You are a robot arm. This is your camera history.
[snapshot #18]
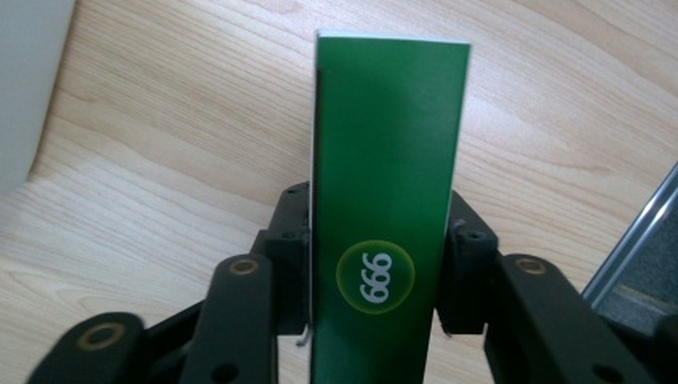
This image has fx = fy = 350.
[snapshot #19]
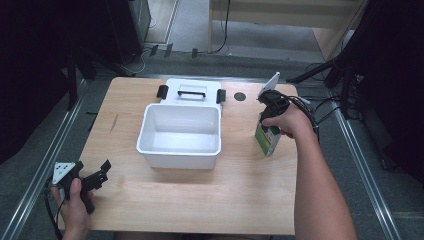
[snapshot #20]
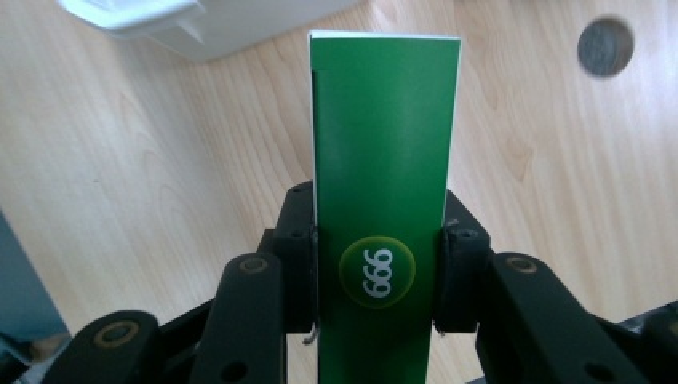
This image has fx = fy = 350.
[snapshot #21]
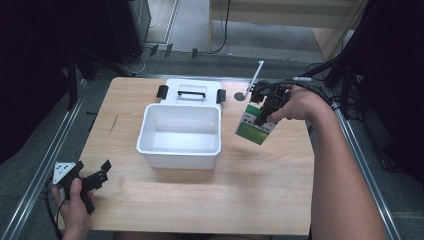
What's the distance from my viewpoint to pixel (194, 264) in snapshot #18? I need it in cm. The camera is separated from pixel (194, 264) in snapshot #18 by 22.2 centimetres.
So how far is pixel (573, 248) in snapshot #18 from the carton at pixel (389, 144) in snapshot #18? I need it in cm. The estimated distance from the carton at pixel (389, 144) in snapshot #18 to pixel (573, 248) in snapshot #18 is 21.5 centimetres.
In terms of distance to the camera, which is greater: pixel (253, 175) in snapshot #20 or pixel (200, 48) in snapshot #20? Of pixel (253, 175) in snapshot #20 and pixel (200, 48) in snapshot #20, the one sitting further away is pixel (253, 175) in snapshot #20.
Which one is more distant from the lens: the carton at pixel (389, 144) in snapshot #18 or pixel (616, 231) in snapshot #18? Between the carton at pixel (389, 144) in snapshot #18 and pixel (616, 231) in snapshot #18, the more distant from the lens is pixel (616, 231) in snapshot #18.
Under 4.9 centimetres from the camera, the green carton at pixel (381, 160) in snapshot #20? no
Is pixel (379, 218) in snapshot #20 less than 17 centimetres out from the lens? yes
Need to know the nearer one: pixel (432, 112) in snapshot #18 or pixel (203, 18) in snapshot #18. Pixel (432, 112) in snapshot #18 and pixel (203, 18) in snapshot #18 differ in depth, and the closer of them is pixel (432, 112) in snapshot #18.
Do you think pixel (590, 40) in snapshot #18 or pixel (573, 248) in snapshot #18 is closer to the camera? When pixel (590, 40) in snapshot #18 and pixel (573, 248) in snapshot #18 are compared by distance to the camera, the closer is pixel (590, 40) in snapshot #18.
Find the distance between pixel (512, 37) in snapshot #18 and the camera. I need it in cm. Pixel (512, 37) in snapshot #18 appears at a camera distance of 19.3 centimetres.
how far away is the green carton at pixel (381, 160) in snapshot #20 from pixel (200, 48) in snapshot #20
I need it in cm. The direct distance between pixel (200, 48) in snapshot #20 and the green carton at pixel (381, 160) in snapshot #20 works out to 21.0 centimetres.
